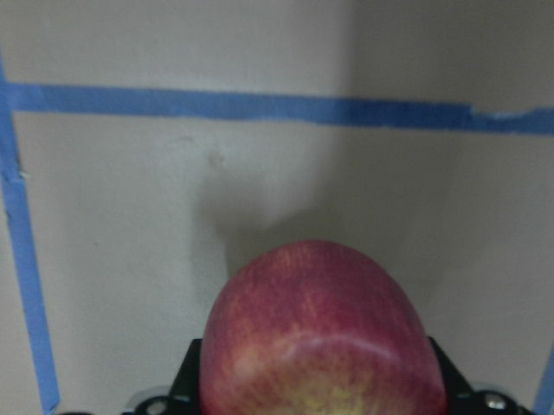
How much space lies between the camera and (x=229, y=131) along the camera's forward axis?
0.470 feet

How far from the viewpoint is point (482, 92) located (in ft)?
0.454

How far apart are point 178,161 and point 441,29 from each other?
0.328 feet

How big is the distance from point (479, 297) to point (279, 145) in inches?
4.13

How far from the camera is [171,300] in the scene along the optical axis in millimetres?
168

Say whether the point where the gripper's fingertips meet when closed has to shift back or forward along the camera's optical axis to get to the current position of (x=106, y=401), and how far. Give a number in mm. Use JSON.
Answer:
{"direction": "forward", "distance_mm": 28}

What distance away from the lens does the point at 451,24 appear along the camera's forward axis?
5.12 inches

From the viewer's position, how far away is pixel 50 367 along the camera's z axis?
181mm

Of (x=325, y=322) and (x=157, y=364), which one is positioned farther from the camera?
(x=157, y=364)

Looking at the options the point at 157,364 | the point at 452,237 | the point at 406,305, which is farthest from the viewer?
the point at 157,364

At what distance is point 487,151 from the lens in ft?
0.477

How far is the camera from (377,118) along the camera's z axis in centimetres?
14.2

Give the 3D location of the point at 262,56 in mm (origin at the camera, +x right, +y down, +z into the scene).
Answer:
(-6, -51, 134)

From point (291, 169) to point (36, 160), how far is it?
0.093m

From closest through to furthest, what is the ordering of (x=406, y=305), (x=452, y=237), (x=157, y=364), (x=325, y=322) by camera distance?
1. (x=325, y=322)
2. (x=406, y=305)
3. (x=452, y=237)
4. (x=157, y=364)

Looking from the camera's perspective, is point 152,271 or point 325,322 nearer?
point 325,322

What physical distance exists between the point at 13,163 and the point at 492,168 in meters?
0.176

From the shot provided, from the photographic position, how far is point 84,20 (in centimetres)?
13.0

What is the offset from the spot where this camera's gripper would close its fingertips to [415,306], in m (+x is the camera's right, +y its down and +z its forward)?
(0.045, -0.016, 0.010)

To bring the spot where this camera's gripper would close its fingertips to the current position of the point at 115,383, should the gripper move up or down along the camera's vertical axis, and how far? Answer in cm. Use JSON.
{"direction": "down", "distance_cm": 2.3}

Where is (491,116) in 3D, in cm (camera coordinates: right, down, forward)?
(7.5, -3.3, 14.1)

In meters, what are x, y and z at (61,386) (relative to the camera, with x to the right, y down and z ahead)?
(-0.101, 0.082, 0.185)

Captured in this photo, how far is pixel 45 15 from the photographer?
0.425 feet

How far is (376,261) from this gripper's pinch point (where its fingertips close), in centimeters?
4.5

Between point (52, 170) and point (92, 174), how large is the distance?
0.048 ft

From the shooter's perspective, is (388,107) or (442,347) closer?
(388,107)

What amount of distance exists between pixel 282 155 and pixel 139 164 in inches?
2.07
